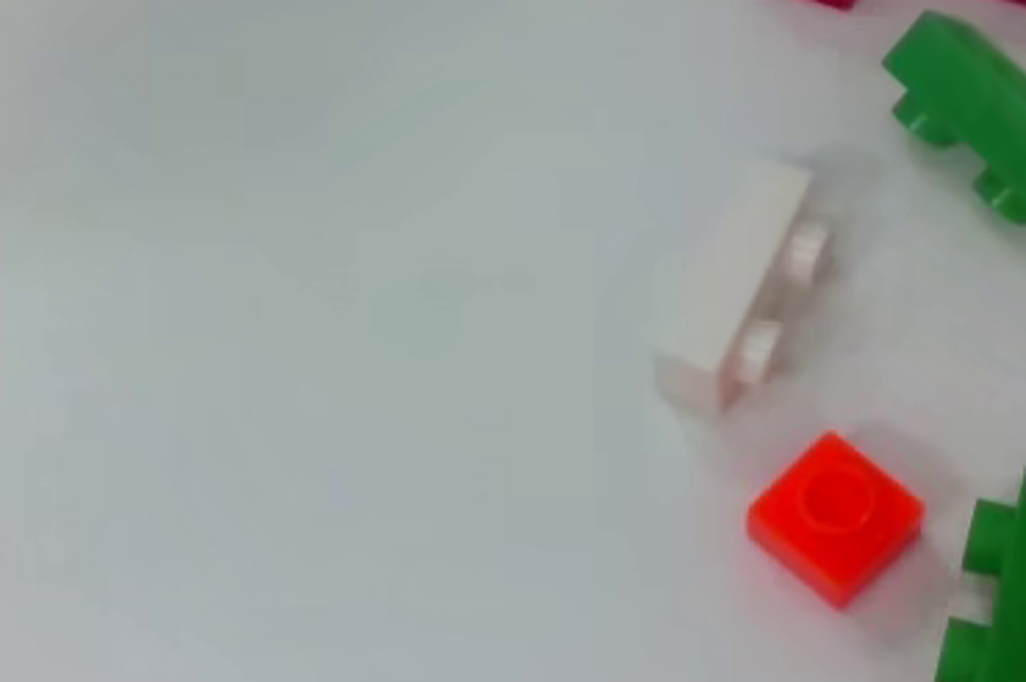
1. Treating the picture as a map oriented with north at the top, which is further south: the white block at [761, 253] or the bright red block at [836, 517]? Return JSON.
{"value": "the bright red block"}
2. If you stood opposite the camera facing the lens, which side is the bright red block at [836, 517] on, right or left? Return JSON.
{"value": "left"}
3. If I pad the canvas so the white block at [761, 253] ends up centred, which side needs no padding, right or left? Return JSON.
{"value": "left"}
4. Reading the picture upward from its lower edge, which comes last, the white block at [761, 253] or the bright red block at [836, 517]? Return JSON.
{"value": "the white block"}
